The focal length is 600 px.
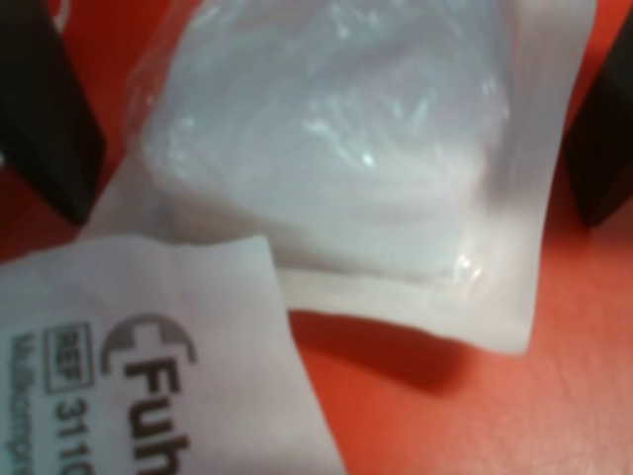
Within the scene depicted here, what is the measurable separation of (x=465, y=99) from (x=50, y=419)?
0.06m

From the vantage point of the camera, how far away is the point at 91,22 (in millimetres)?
127

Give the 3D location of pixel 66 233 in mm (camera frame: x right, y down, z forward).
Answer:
(-43, 0, 104)

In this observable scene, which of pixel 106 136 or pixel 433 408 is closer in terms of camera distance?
pixel 433 408

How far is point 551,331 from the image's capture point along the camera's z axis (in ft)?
0.31

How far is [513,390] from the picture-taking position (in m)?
0.09

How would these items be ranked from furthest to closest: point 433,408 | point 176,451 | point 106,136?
1. point 106,136
2. point 433,408
3. point 176,451

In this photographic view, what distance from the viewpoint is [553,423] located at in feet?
0.29

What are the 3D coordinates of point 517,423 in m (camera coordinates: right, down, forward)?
(0.029, 0.028, 0.087)

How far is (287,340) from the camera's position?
3.05 inches

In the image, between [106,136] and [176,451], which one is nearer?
[176,451]

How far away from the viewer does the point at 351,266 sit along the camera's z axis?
0.286ft

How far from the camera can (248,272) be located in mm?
81

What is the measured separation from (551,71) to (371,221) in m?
0.05

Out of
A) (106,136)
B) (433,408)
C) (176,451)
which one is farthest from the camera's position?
(106,136)

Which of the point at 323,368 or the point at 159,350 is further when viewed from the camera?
the point at 323,368

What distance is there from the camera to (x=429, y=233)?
0.08 metres

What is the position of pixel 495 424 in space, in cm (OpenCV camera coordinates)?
(2.6, 2.8, 8.7)

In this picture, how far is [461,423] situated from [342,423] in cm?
1.7

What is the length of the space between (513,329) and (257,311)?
0.04 m

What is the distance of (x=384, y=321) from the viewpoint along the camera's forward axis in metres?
0.10

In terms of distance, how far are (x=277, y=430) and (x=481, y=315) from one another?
0.122 ft
